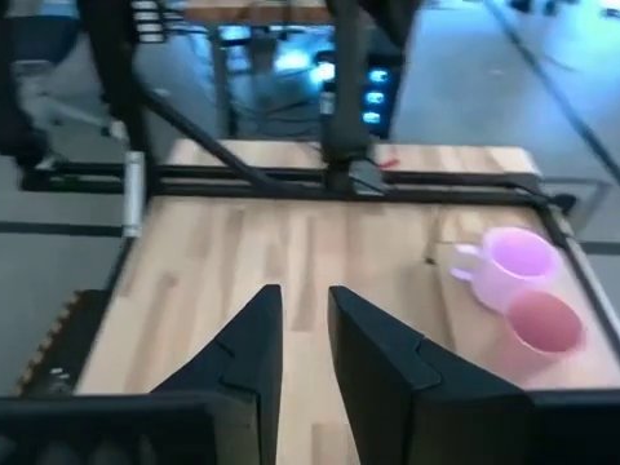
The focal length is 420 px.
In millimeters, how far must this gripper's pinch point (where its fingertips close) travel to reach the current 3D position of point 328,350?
516

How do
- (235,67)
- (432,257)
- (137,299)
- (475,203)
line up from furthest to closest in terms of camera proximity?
(235,67) → (475,203) → (432,257) → (137,299)

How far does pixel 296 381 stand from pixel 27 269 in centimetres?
169.5

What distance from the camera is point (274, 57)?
1841mm

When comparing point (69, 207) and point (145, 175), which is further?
point (69, 207)

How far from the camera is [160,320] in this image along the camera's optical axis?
0.621 m

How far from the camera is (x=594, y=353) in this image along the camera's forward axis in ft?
1.889

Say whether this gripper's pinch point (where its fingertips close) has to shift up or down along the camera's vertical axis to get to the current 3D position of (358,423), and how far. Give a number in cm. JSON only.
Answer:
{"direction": "down", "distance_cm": 2.0}

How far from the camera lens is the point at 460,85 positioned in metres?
2.922

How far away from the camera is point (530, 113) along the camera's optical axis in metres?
2.710

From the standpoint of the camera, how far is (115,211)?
1.997m

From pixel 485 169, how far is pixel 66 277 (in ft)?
5.460

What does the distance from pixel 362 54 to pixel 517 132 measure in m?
2.223

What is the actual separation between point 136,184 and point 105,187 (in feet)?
0.396

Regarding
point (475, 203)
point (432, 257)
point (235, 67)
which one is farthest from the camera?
point (235, 67)

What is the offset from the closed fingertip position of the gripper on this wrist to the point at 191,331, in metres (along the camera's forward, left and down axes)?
(0.502, 0.177, 0.128)

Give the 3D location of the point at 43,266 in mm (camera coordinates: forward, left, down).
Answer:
(1750, 1175, 151)

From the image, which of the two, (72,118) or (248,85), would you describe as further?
(72,118)

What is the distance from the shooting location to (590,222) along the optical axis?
2070 millimetres

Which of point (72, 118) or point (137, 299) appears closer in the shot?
point (137, 299)

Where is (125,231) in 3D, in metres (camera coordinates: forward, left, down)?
(0.741, 0.336, -0.001)

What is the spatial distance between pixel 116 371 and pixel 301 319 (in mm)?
272

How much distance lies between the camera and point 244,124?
6.673 ft

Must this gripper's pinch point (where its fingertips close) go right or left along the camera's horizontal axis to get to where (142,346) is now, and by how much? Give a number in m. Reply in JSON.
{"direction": "left", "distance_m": 0.244}

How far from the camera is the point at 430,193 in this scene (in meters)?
0.819

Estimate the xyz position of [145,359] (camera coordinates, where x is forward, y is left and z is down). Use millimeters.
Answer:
(577, 234, 180)

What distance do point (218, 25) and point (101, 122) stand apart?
1.252 m
